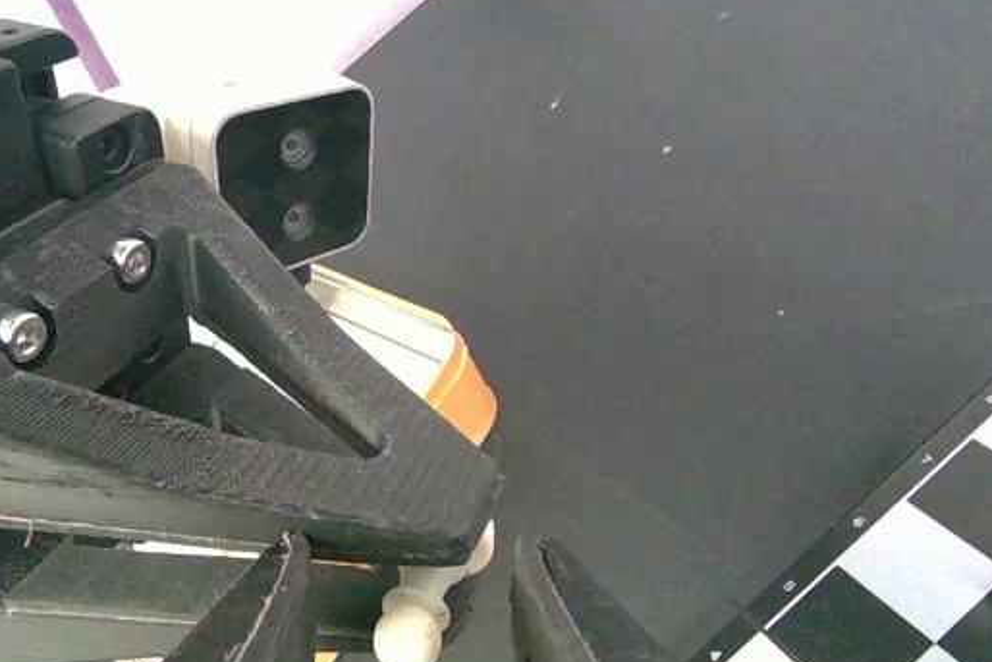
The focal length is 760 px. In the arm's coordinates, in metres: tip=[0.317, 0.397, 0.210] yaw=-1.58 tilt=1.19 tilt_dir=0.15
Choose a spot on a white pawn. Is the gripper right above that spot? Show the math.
White pawn: at (408, 632)
Going straight down, the gripper lands at: (411, 583)
Error right in the picture ~ -0.001 m
Error up in the picture ~ -0.006 m
Picture right, in the arm's axes = (cos(yaw), sin(yaw)) = (cos(-1.58), sin(-1.58)) = (-0.009, -1.000)
Picture up, in the arm's axes = (-sin(yaw), cos(yaw)) = (1.000, -0.009)
Move = error right * picture right + error up * picture up = -0.001 * (-0.009, -1.000) + (-0.006) * (1.000, -0.009) = (-0.006, 0.001) m
New position = tip + move = (0.317, 0.397) + (-0.006, 0.001) = (0.311, 0.398) m
Distance to move = sqrt((-0.006)**2 + 0.001**2) = 0.006 m
Lined up (within 0.02 m)? 0.006 < 0.02, so yes
